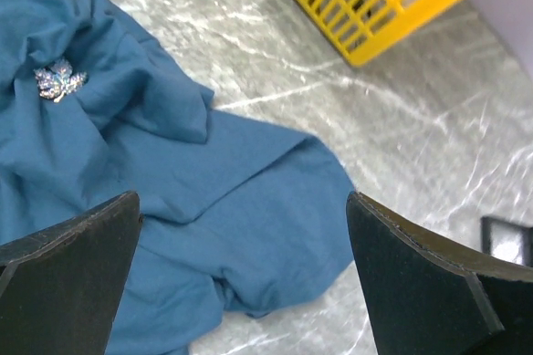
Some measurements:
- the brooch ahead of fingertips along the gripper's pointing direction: 0.164 meters
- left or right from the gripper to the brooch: left
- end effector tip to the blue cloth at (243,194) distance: 0.209 meters
